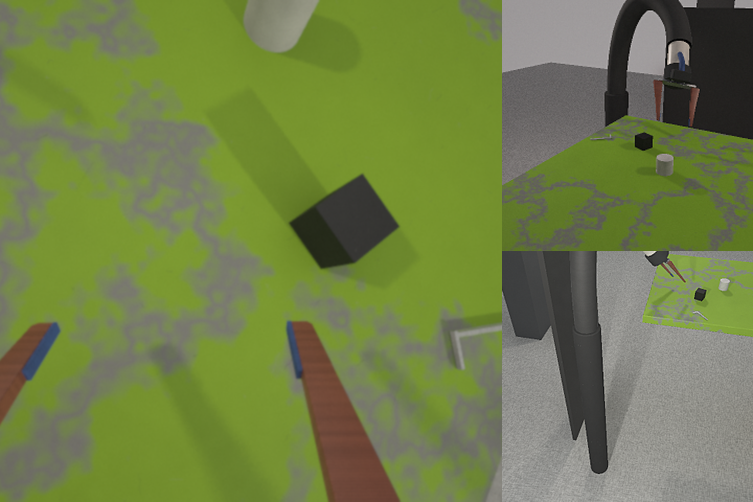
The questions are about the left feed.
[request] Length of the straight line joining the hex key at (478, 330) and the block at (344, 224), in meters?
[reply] ~0.117 m
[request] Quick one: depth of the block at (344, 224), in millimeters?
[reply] Depth: 145 mm.
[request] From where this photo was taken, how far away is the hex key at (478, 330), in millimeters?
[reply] It's about 191 mm away.
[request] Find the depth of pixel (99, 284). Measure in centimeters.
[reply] 14.0 cm or so.
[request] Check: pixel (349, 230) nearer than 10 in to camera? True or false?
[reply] True
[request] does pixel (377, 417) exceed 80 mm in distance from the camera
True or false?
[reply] True
